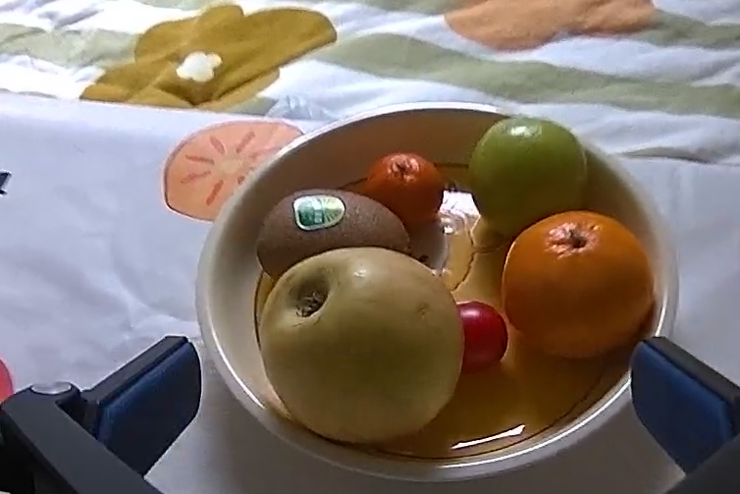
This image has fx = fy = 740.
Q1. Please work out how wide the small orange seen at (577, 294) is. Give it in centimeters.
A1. 5.8 cm

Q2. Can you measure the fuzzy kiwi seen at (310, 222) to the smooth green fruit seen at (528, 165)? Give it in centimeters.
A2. 9.5 cm

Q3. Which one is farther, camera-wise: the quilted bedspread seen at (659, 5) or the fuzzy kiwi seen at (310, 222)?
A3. the quilted bedspread

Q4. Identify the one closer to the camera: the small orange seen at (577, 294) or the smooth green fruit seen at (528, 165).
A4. the small orange

